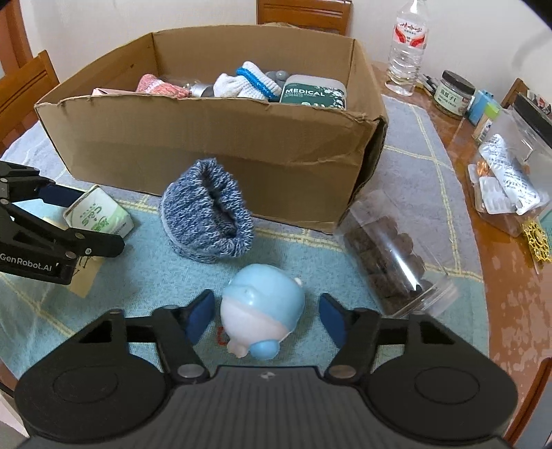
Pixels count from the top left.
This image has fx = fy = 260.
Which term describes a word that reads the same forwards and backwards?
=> A palindrome
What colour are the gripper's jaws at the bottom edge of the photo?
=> Black
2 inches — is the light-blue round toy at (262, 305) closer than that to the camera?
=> No.
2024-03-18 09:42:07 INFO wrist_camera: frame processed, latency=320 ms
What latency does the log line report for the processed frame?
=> The log line reports a latency of 320 ms.
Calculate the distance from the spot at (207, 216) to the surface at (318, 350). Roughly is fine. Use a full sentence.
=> Taking depth into account, the spot at (207, 216) and the surface at (318, 350) are 4 inches apart.
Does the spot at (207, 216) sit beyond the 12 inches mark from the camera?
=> No.
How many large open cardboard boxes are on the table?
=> There is one large open cardboard box on the table.
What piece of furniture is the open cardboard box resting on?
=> The open cardboard box is resting on a table covered with a cloth.
